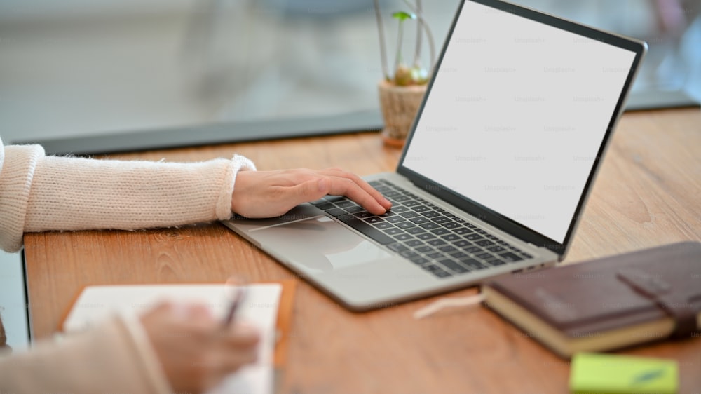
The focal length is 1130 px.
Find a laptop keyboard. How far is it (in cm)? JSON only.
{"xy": [423, 233], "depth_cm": 115.1}
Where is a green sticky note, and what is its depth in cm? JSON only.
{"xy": [622, 374], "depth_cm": 90.6}
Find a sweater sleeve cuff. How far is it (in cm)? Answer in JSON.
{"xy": [230, 183], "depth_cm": 119.6}
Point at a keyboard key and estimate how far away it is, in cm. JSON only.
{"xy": [366, 228], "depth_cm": 116.9}
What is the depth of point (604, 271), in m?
1.020
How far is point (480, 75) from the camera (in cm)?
124.7
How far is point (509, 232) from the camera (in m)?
1.142
